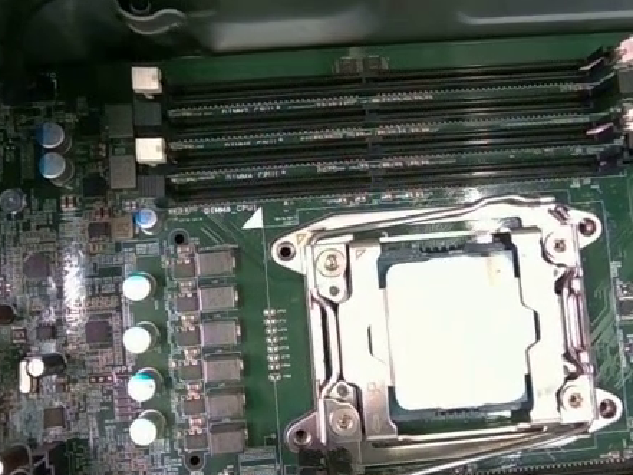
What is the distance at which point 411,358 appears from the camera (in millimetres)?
166

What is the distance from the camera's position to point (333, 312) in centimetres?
16.8

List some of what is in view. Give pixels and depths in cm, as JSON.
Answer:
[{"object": "cpu cover", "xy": [355, 335], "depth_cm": 16.6}]

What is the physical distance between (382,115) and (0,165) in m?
0.118

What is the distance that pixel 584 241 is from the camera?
180 millimetres

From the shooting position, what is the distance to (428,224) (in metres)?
0.174

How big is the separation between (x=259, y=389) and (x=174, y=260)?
0.046 m

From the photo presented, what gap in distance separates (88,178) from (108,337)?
0.049 metres

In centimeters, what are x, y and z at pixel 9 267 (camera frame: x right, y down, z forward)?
(-9.3, 0.9, 16.7)

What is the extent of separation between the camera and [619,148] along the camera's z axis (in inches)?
6.75

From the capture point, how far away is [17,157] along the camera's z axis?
170 millimetres

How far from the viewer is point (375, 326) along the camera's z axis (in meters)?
0.167

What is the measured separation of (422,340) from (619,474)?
2.86 inches

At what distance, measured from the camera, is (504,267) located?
170 mm

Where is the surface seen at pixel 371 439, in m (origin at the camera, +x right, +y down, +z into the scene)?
(0.016, 0.059, 0.165)
